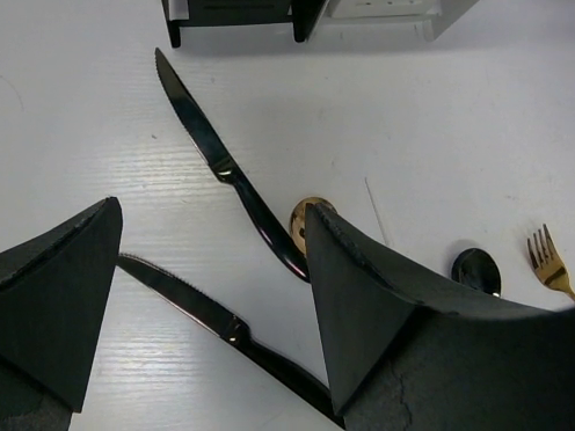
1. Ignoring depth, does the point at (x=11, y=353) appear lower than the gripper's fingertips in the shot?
Yes.
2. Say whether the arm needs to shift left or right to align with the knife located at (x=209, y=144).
Left.
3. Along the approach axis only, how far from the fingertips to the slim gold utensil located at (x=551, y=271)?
~7.3 cm.
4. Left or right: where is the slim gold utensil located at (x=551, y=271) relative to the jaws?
Right.
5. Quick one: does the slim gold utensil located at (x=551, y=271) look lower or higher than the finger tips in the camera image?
Lower.
